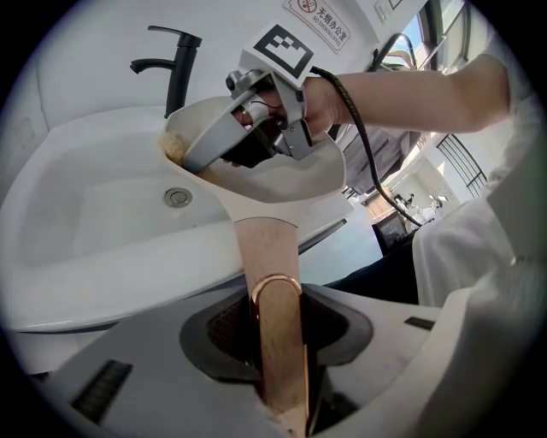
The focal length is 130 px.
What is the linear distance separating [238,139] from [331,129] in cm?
57.4

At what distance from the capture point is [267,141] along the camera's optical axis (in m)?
0.14

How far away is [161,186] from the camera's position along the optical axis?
24.0 centimetres

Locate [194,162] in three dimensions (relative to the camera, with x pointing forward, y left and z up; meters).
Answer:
(0.114, 0.082, 0.058)

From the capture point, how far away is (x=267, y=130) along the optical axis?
0.13 meters

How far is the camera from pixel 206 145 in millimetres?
105

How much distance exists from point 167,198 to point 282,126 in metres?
0.27

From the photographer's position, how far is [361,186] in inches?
24.08

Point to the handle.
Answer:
[265,249]

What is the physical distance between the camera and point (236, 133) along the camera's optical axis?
0.344 feet

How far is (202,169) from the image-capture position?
0.409ft

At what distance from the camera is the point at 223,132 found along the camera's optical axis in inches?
3.98

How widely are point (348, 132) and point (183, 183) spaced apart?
0.83 metres

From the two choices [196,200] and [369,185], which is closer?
[196,200]

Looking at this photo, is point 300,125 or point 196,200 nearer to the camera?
point 300,125

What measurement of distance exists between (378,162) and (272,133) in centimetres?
67.3

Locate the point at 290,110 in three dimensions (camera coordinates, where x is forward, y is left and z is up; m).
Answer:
(0.102, -0.015, 0.105)
